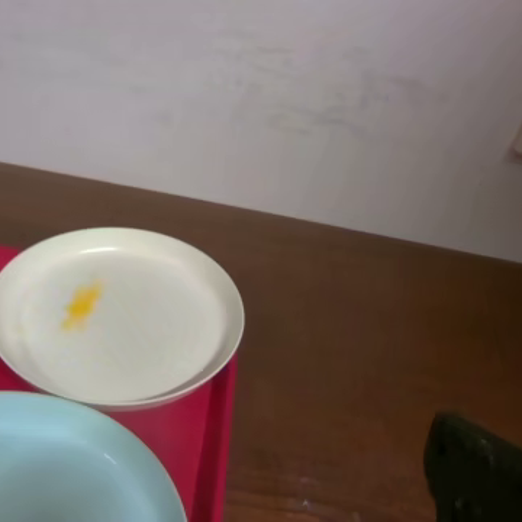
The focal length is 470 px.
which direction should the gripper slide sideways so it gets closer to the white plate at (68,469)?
left
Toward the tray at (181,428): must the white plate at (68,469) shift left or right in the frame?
right
